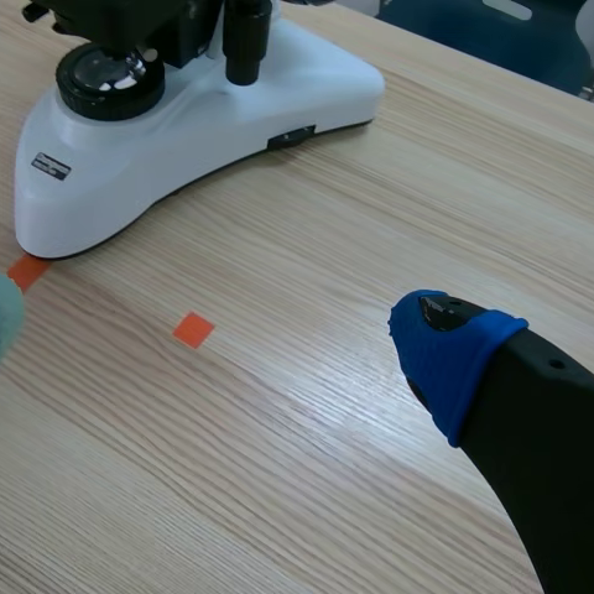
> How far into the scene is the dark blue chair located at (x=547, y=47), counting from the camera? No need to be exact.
about 988 mm
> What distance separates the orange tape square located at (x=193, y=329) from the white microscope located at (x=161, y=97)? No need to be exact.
about 145 mm
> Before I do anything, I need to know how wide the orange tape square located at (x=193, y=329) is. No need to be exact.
about 19 mm
